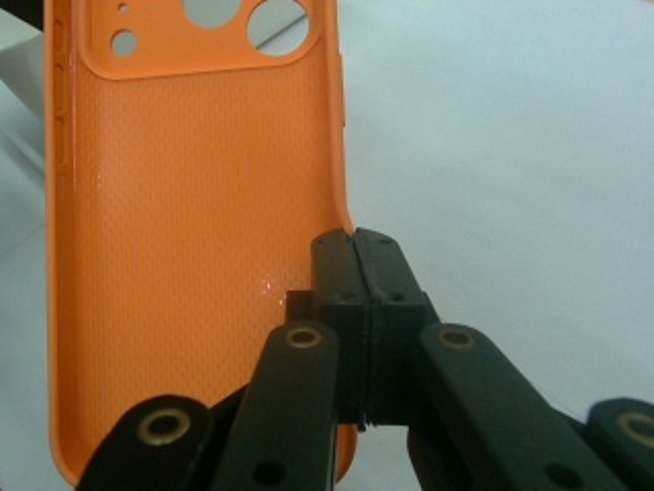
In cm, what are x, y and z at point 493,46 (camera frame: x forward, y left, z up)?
(33.3, -12.3, 14.8)

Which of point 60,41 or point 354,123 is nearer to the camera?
point 60,41

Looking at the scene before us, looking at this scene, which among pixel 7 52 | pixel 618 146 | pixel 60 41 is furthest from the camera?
pixel 618 146

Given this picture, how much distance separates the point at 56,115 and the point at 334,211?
0.299 ft

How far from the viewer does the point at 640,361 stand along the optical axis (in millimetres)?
201

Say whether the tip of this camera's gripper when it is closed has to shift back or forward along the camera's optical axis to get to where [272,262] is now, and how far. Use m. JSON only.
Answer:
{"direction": "forward", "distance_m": 0.021}

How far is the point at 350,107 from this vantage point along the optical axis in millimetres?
316

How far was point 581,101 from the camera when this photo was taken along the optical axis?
0.292 meters

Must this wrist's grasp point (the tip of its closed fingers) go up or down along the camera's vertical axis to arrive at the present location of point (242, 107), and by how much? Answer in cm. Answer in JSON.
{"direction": "up", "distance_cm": 5.2}

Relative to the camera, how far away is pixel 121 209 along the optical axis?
141 millimetres

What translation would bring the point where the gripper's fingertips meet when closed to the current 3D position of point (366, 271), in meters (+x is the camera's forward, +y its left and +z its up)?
(-0.022, -0.004, 0.001)

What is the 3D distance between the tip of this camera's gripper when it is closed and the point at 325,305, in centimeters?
3.6

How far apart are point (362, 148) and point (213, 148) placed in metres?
0.164

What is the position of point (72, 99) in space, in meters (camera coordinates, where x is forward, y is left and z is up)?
(0.144, 0.085, 0.049)

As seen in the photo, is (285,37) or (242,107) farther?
(285,37)

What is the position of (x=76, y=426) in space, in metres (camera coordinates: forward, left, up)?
(0.125, 0.073, -0.052)

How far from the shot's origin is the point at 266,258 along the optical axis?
0.440 ft

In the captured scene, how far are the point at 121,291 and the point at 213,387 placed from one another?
42 millimetres

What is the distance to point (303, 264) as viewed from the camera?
5.22 inches

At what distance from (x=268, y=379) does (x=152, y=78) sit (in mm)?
126

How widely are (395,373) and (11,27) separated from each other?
0.994 ft

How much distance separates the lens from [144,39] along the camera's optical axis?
0.150m

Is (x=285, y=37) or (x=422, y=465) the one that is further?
(x=285, y=37)

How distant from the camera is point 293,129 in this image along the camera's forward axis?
0.141m

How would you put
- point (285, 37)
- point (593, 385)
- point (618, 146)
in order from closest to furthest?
point (593, 385), point (618, 146), point (285, 37)

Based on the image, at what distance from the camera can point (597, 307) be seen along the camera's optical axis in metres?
0.216
